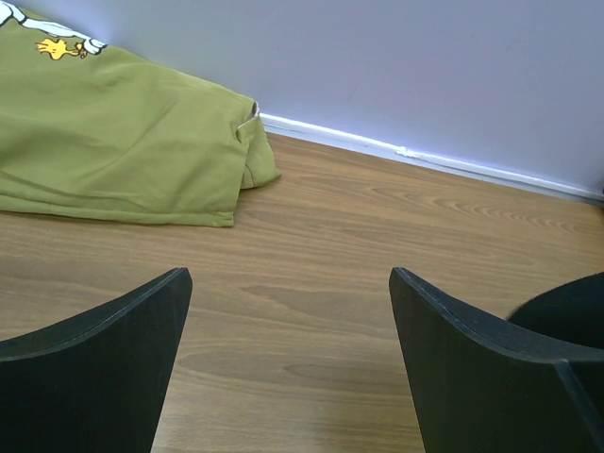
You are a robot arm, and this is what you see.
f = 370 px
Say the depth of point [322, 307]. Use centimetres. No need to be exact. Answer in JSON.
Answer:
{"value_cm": 38}
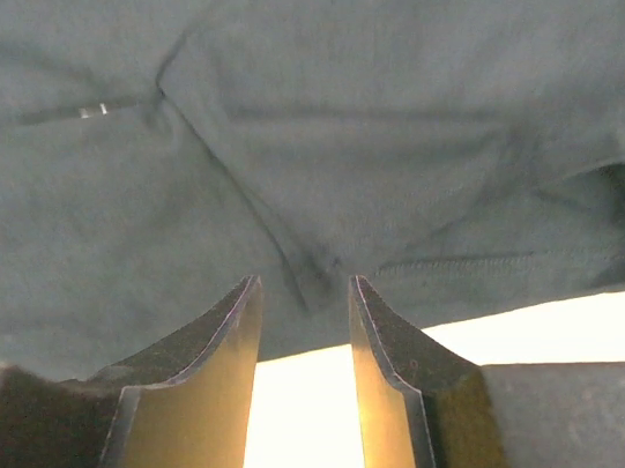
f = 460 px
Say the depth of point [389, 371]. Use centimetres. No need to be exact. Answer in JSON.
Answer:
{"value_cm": 7}
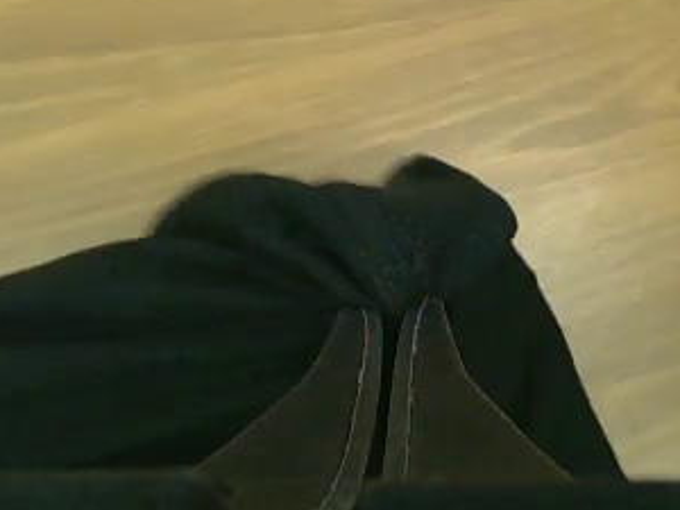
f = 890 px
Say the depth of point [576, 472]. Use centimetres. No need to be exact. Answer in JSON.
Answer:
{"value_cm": 25}
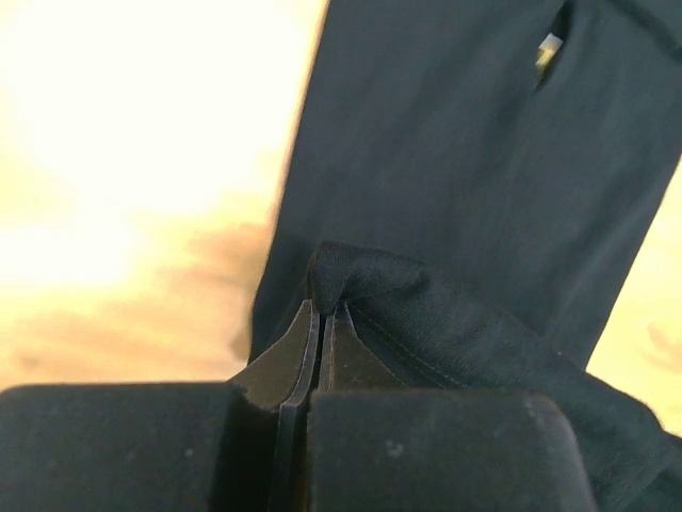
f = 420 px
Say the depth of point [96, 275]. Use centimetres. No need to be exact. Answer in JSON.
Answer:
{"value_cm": 21}
